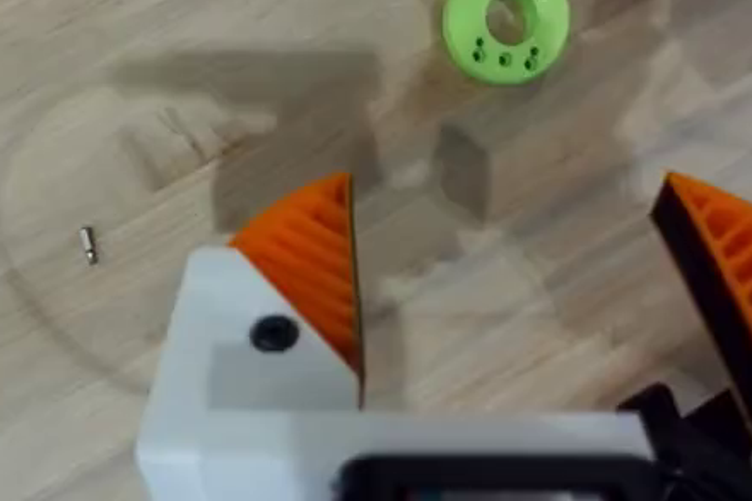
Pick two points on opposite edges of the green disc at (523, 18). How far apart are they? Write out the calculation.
Real size: about 9.0 cm
Edge pixels: (443, 18), (568, 18)
Size in pixels = 568 - 443 = 125 px
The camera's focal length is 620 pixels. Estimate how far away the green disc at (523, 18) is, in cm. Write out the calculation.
Distance from the camera = focal length * real size / size in pixels = 620 * 9.0 / 125 = 44.6 cm
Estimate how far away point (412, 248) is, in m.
0.454
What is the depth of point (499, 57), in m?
0.444
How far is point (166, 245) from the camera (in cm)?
42.0
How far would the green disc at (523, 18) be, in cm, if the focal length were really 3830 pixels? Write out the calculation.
Distance from the camera = focal length * real size / size in pixels = 3830 * 9.0 / 125 = 275.8 cm
